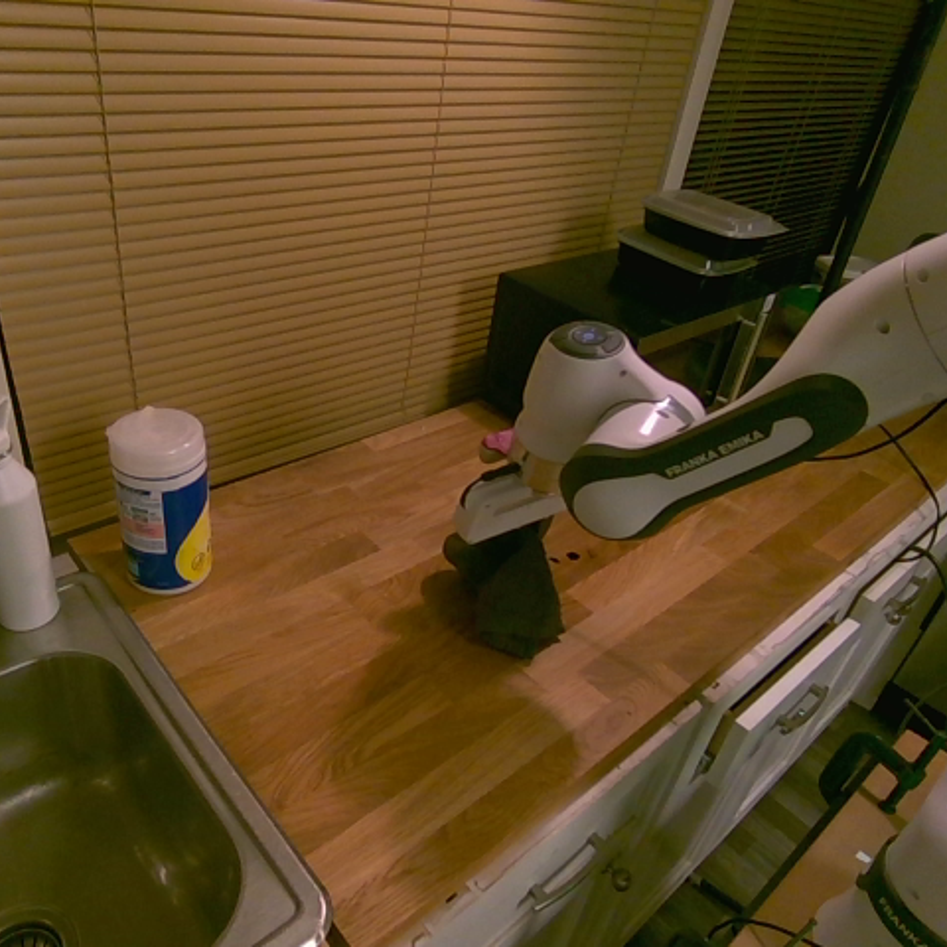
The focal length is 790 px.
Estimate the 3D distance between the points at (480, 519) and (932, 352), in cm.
43.7
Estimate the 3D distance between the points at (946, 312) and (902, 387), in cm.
5.7
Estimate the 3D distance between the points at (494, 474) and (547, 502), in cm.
9.7
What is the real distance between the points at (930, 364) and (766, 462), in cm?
12.3
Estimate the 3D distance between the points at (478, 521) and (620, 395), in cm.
20.8
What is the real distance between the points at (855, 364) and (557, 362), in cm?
24.9
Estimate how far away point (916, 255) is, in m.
0.548
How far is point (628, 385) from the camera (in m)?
0.732
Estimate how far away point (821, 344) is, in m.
0.573
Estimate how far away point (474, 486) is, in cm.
83.2
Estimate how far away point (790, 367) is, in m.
0.584
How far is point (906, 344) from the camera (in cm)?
54.0
